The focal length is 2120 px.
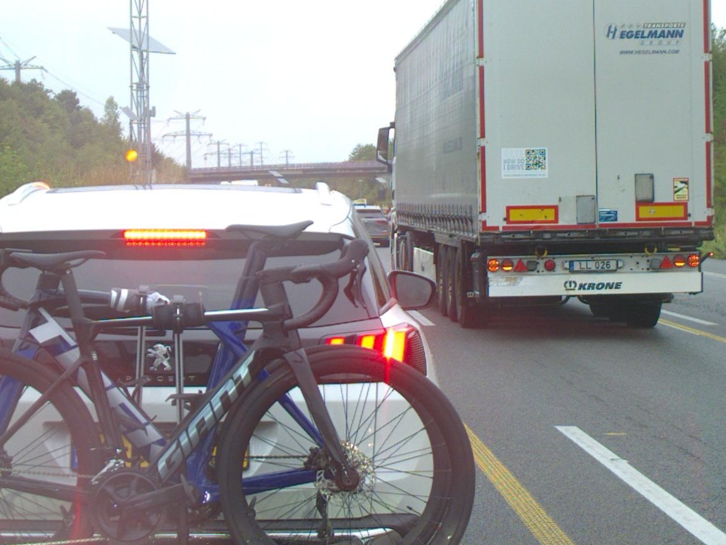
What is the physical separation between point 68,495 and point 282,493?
620 millimetres

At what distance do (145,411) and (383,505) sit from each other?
73cm

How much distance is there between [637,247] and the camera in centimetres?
2536

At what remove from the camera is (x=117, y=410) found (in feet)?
18.7

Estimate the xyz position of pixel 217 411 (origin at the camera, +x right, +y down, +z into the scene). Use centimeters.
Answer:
(-42, 40, 608)

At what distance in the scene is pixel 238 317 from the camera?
225 inches

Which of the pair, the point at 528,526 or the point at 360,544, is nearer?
the point at 360,544

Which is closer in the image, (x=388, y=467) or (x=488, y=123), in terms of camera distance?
(x=388, y=467)

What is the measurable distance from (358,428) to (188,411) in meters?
0.50

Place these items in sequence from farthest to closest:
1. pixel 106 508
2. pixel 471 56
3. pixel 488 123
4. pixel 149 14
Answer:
pixel 149 14, pixel 471 56, pixel 488 123, pixel 106 508

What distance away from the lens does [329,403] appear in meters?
5.72

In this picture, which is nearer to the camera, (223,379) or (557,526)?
(223,379)

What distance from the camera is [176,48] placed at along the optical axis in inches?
2674

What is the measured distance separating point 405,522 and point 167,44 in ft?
195

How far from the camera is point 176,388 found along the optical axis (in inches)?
241

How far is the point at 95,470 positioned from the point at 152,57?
5927 cm

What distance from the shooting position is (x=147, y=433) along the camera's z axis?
5796 millimetres

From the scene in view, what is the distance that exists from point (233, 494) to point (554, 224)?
56.5 ft

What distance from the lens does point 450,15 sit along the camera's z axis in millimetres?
28145

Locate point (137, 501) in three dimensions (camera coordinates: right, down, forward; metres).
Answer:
(-0.59, 0.59, 5.51)

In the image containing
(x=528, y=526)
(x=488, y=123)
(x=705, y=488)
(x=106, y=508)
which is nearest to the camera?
(x=106, y=508)

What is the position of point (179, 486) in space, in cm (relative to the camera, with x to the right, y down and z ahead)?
(-49, 56, 564)

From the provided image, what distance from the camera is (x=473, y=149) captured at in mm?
25436
